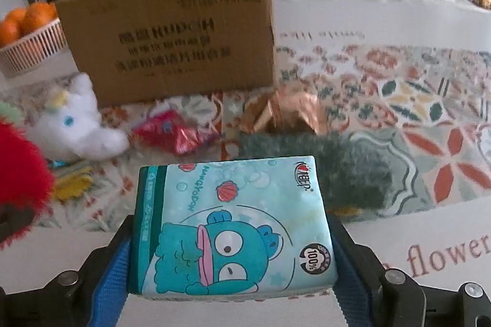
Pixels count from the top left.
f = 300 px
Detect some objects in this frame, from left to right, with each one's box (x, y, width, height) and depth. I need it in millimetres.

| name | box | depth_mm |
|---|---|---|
| orange fruit | [21, 2, 37, 32] | 460 |
| white plush toy | [27, 74, 102, 88] | 259 |
| pink candy wrapper | [133, 110, 87, 46] | 269 |
| brown plastic wrapper | [239, 89, 89, 46] | 263 |

